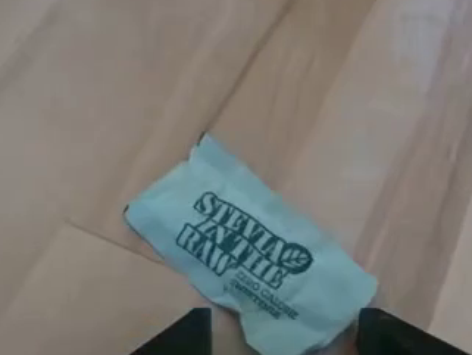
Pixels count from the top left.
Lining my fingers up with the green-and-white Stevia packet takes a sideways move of 0.7 centimeters left.
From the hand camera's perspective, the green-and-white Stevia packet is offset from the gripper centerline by 0.9 centimeters up.
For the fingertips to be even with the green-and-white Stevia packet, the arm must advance 0.8 centimeters.
